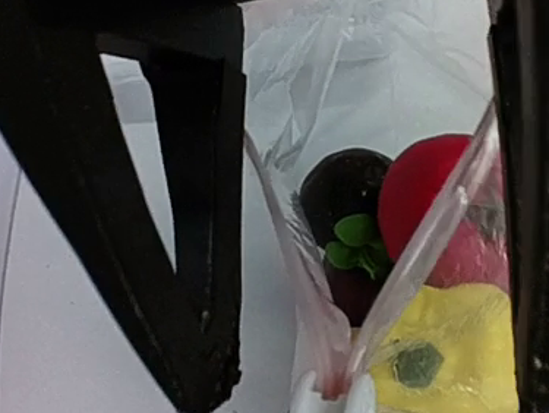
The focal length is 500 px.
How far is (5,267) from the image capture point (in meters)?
0.62

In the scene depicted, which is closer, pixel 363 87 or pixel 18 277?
pixel 363 87

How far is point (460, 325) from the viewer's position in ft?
0.59

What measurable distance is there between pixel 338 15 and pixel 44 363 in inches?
20.81

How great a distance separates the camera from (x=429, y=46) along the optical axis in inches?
17.39

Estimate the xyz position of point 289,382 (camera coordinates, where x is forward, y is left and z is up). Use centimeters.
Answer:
(42.7, -1.1, -15.8)

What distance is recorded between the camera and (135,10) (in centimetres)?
7.0

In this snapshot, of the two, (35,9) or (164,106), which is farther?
(164,106)

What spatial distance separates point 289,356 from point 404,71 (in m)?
0.28

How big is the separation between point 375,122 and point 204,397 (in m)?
0.40

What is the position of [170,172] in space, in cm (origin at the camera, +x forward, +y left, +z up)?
(9.6, 2.0, 0.6)

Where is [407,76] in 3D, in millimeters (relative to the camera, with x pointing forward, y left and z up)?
(444, -125, 121)

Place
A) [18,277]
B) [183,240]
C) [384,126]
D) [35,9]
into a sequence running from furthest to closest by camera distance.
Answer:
1. [18,277]
2. [384,126]
3. [183,240]
4. [35,9]

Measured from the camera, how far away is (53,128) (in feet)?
0.18

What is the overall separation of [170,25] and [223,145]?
0.03 meters

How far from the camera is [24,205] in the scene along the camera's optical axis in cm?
62.6

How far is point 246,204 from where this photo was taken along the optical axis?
1.587 ft

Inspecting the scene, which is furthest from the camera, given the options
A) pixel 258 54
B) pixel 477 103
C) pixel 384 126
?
pixel 258 54

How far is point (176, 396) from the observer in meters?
0.07

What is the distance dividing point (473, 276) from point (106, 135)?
0.529 ft

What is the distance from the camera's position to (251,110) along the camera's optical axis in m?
0.50

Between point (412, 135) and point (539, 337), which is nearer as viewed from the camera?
point (539, 337)

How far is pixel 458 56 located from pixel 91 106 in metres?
0.43
